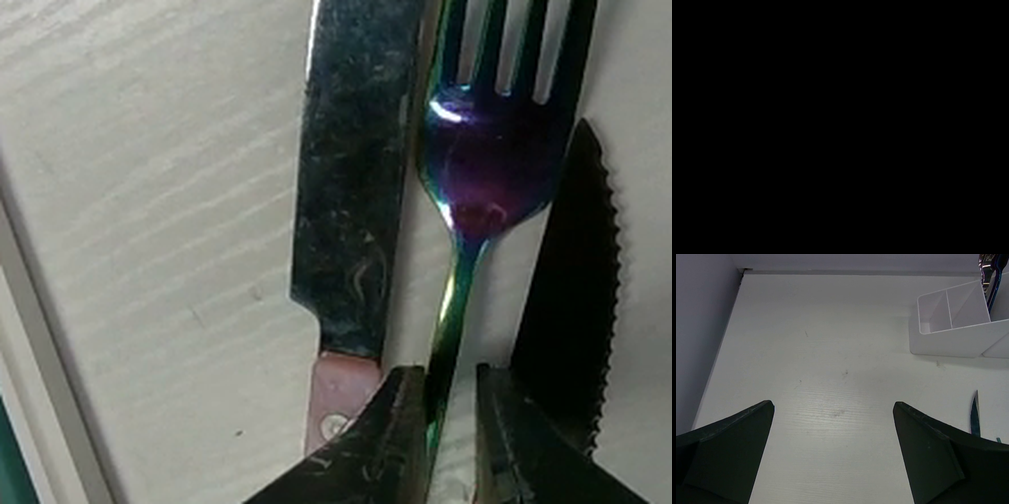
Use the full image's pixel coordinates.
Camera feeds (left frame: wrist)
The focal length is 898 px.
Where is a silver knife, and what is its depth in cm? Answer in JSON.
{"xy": [367, 60], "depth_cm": 13.8}
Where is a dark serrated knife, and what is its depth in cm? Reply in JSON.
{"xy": [575, 289], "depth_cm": 14.5}
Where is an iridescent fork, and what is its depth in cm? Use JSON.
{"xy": [505, 152], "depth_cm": 13.9}
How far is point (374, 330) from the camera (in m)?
0.152
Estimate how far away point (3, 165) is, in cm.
15.5
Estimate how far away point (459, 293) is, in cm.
14.8
